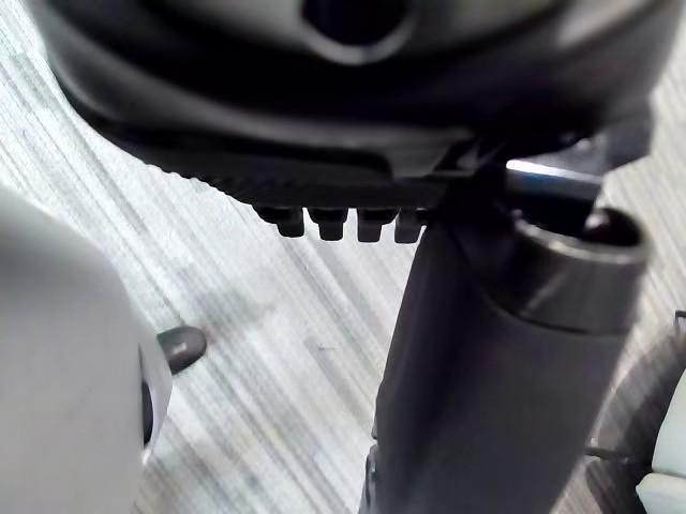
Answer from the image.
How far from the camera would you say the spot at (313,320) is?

About 58.8 cm

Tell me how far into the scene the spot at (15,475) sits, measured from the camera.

About 14.0 cm

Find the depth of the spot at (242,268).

About 55.5 cm

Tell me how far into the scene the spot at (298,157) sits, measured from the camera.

About 5.2 cm

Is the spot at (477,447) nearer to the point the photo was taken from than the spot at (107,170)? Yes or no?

Yes

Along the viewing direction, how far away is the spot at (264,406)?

About 54.4 cm

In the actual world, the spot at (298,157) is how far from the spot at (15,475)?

About 20.6 cm

